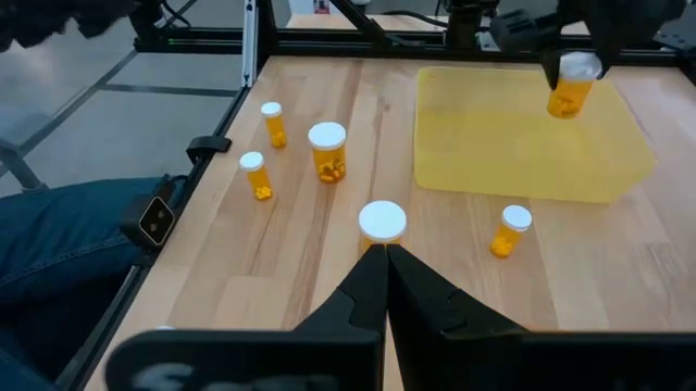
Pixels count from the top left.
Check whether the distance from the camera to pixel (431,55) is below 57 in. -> yes
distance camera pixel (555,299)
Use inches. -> 13.5 in
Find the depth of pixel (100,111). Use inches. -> 79.2 in
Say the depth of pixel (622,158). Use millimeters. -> 410 mm
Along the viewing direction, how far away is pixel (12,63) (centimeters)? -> 242.1 cm
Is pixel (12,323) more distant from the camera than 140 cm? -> no
